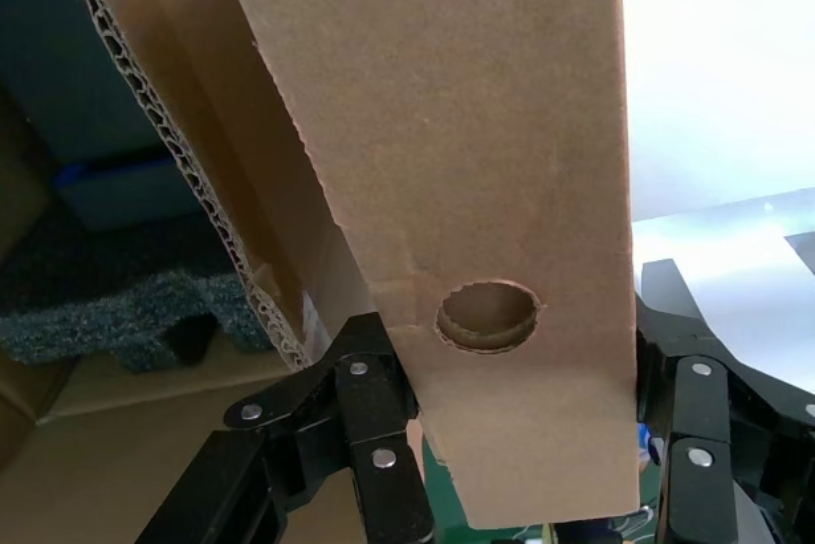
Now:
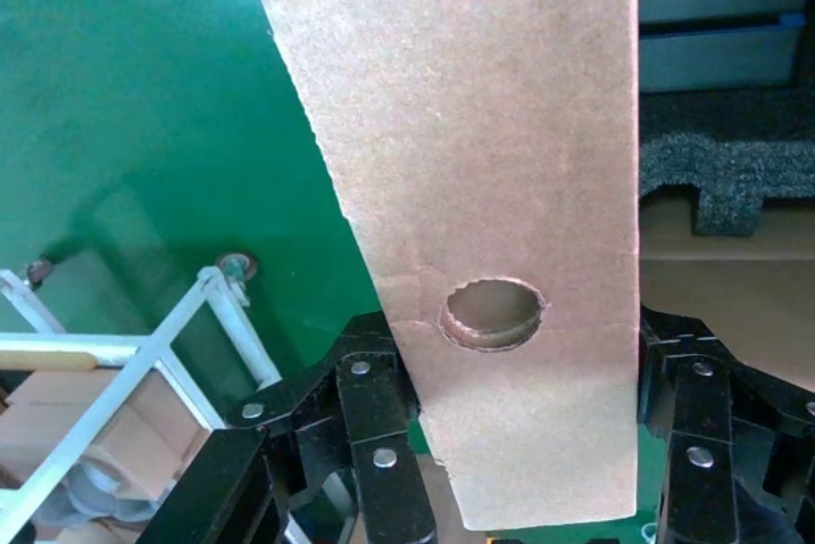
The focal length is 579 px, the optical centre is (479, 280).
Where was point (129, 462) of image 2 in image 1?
out of view
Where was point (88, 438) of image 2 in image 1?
out of view
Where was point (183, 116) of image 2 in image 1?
out of view
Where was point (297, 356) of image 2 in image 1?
hidden
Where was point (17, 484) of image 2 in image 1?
out of view
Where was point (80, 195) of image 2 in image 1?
out of view
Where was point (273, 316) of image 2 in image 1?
hidden
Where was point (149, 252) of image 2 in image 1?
out of view
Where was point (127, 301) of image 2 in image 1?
out of view
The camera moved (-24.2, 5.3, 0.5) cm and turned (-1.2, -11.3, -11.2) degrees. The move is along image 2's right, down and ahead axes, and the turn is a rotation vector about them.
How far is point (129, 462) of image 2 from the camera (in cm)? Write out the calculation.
Same point in image 1: out of view, so can't triangulate
Depth by eye ≈ 107.6 cm
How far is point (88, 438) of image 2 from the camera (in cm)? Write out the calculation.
Same point in image 1: out of view, so can't triangulate
Depth by eye ≈ 100.1 cm
